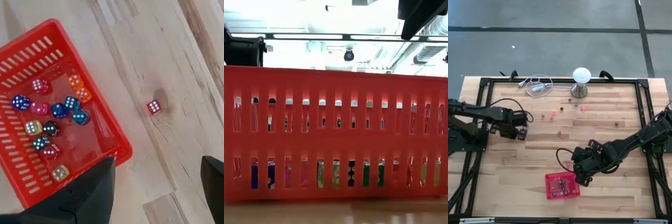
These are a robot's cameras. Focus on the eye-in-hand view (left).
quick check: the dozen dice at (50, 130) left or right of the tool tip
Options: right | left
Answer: left
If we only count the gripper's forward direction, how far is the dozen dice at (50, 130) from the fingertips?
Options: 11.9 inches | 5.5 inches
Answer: 5.5 inches
